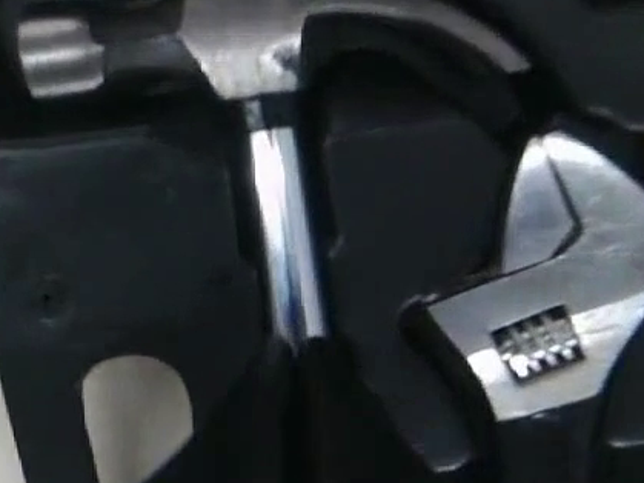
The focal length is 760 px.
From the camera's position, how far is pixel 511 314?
158mm

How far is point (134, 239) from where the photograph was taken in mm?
143

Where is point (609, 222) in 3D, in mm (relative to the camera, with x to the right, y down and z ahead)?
(56, -4, 154)

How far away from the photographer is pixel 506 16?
0.144 metres

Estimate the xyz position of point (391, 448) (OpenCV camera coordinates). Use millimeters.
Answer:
(8, 23, 86)

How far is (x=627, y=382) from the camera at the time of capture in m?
0.165

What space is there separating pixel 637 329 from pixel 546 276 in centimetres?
2.3

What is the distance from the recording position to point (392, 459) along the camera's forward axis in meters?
0.083

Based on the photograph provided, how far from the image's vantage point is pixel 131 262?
0.144 m

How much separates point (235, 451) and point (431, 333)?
0.085m

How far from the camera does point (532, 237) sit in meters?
0.154

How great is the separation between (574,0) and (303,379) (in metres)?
0.090

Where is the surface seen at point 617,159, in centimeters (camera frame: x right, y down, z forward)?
(5.9, -1.7, 15.5)

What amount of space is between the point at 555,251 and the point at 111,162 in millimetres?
89

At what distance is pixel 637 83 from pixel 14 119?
0.388 ft

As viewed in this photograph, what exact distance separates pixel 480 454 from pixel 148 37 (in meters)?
0.112

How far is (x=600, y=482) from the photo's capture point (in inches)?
7.33

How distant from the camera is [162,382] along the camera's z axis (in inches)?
6.21
